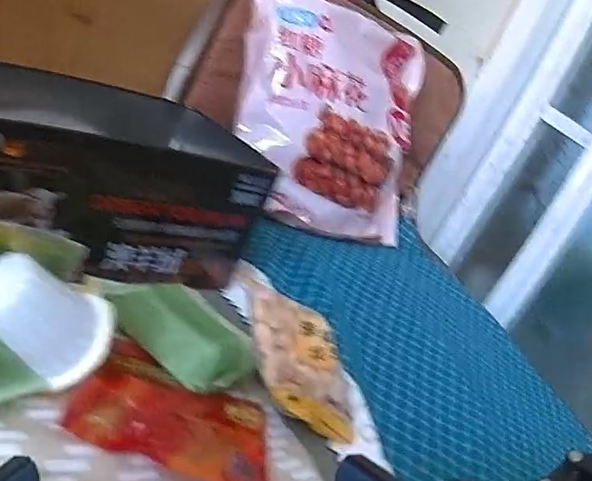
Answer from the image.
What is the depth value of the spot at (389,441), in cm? Approximately 30.7 centimeters.
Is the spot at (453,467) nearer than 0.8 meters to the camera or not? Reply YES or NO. YES
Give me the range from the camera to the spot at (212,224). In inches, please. Roughly 13.1 inches from the viewpoint.
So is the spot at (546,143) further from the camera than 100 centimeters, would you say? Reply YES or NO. NO
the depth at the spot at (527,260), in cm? Close to 67.3 centimeters.
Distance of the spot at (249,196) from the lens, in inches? Around 13.4 inches.
